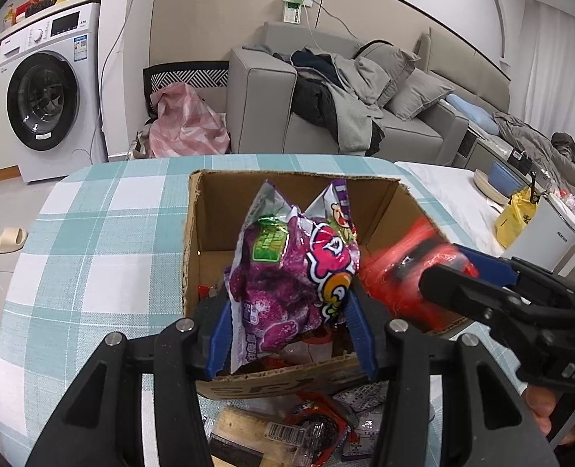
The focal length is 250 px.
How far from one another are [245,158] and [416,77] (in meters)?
1.65

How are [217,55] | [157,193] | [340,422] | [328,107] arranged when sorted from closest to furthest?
[340,422] < [157,193] < [328,107] < [217,55]

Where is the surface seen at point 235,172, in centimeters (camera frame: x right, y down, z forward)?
(-5.1, -6.0, 23.8)

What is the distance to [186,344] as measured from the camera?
0.226ft

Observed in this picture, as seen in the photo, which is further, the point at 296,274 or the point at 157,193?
the point at 157,193

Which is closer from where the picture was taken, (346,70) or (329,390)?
(329,390)

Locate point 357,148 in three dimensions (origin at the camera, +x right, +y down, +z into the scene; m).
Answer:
(0.346, -0.418, 1.147)

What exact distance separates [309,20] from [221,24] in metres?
0.65

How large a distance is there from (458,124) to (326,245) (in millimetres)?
1955

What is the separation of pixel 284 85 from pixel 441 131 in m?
1.28

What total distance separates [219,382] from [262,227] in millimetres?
86

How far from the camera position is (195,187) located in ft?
0.69

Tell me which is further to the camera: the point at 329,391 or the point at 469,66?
the point at 469,66

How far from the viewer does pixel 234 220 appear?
277mm

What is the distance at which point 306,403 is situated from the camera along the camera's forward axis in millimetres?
186

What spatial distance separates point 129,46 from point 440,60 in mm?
2573

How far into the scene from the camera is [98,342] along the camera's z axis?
200 mm

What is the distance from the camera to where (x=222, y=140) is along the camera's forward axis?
4.757ft

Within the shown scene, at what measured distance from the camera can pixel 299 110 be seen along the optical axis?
1.10 meters

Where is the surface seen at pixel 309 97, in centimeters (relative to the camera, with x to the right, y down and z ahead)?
(10.1, -62.7, 103.4)

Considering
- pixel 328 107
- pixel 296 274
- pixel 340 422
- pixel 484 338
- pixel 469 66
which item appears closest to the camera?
pixel 296 274

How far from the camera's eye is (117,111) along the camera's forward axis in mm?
1035

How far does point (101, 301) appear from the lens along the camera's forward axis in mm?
235
